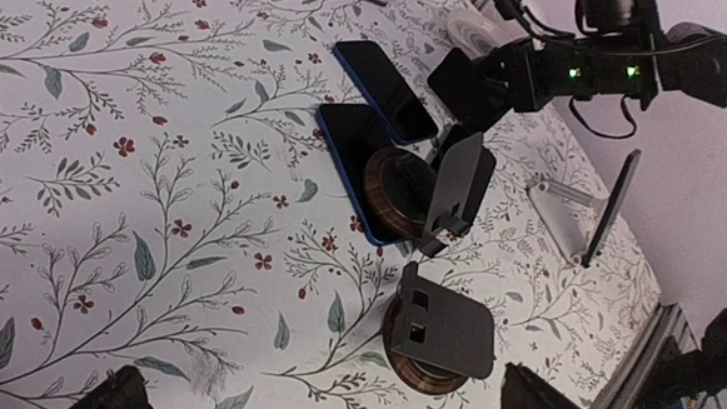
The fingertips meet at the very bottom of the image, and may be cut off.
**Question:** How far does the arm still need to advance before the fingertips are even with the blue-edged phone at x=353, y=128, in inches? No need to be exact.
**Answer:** 13 inches

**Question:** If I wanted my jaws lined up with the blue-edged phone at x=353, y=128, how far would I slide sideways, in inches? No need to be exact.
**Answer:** 1 inch right

